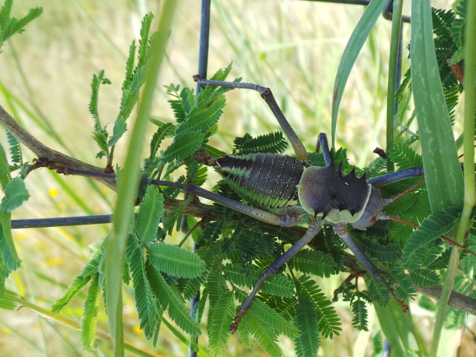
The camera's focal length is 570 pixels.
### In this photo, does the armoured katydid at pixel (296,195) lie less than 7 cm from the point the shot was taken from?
No

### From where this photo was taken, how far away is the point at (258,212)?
~13.3 cm

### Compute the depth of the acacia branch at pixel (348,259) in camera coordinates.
~14.3 cm

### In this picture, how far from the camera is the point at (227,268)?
~13.1 cm

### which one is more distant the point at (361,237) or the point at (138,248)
The point at (361,237)

